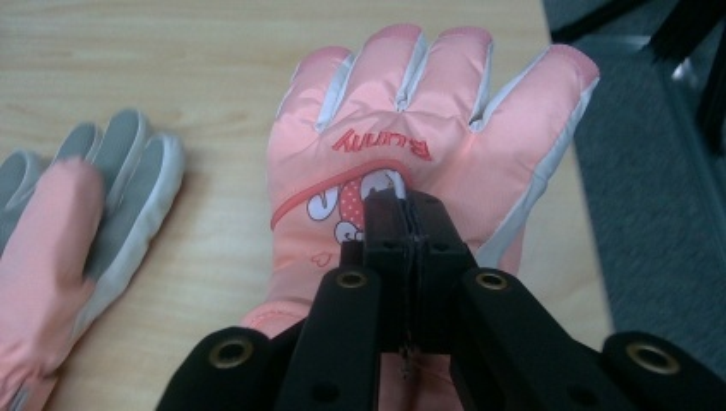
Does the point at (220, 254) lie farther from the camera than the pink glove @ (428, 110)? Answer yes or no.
yes
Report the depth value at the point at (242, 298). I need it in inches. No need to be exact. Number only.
8
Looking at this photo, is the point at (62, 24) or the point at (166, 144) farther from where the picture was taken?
point at (62, 24)
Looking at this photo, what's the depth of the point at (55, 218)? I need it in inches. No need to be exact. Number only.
7
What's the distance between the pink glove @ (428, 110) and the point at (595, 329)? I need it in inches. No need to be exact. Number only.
6
